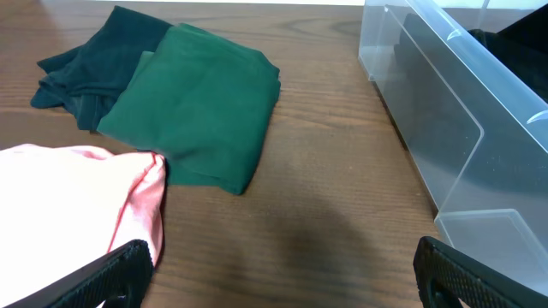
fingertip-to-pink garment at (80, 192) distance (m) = 0.177
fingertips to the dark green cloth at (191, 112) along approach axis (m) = 0.159
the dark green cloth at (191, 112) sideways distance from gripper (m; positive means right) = -0.072
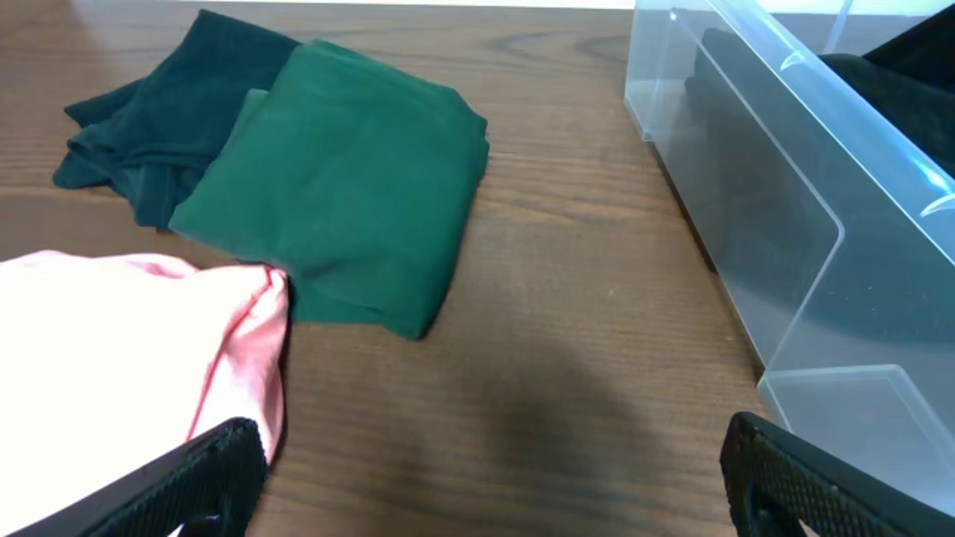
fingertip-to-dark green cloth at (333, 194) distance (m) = 0.175
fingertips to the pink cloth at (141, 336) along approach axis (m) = 0.097
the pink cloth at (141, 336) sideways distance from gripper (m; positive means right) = -0.142
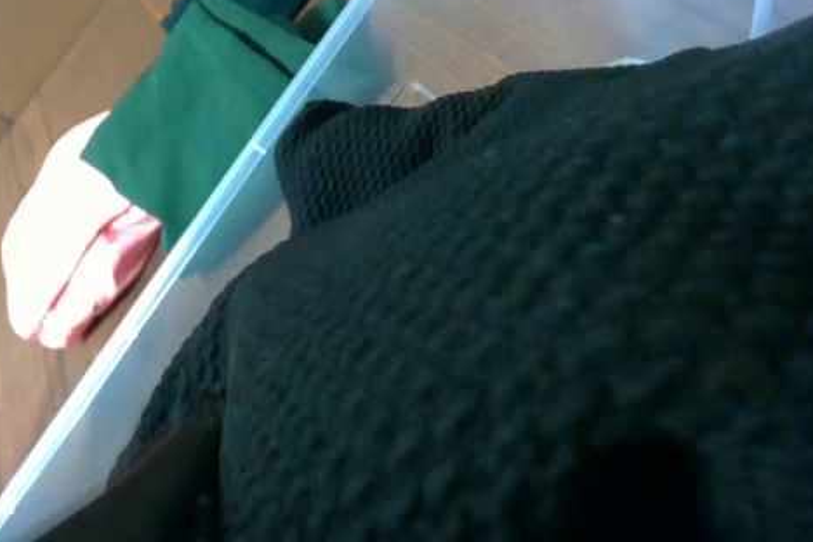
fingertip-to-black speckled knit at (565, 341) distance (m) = 0.049
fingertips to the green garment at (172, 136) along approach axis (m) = 0.281
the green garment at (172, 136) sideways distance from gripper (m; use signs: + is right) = -0.121
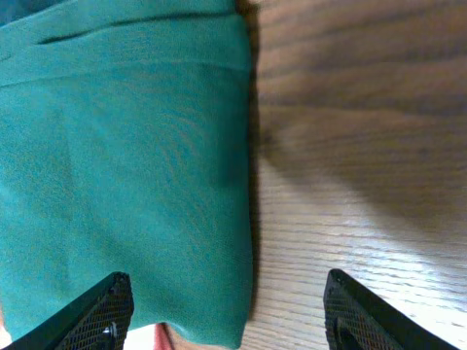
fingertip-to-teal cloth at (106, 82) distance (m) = 0.094
